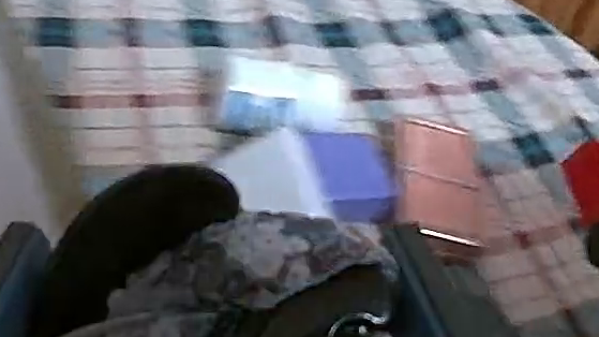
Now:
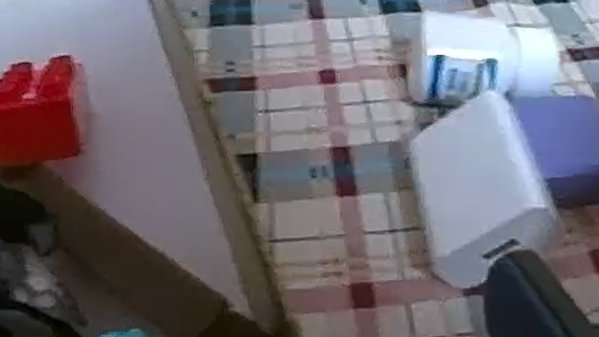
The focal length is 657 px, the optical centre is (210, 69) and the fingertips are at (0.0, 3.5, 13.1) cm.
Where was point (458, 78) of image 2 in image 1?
[254, 111]
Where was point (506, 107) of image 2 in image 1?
[297, 139]
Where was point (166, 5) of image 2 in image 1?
[7, 26]
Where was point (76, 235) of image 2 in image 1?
out of view
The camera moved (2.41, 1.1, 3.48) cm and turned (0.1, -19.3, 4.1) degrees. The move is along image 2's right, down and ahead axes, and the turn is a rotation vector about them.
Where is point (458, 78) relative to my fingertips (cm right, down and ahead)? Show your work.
Match in image 1: (254, 111)
Lens distortion: too large to triangulate
Estimated depth ≈ 22.7 cm
Right of the camera ≈ 9.0 cm
Down from the camera ≈ 0.4 cm
From the fingertips = (right, down, depth) - fingertips = (9.0, 0.4, 22.7) - (0.0, 3.5, 13.1) = (9.0, -3.1, 9.6) cm
Is that point where the fingertips would close? no
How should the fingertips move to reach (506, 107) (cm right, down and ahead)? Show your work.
Match in image 1: (297, 139)
Lens distortion: too large to triangulate
Estimated depth ≈ 19.7 cm
Right of the camera ≈ 9.6 cm
Down from the camera ≈ 1.2 cm
From the fingertips = (right, down, depth) - fingertips = (9.6, 1.2, 19.7) - (0.0, 3.5, 13.1) = (9.6, -2.3, 6.6) cm
Is that point where the fingertips would close? no
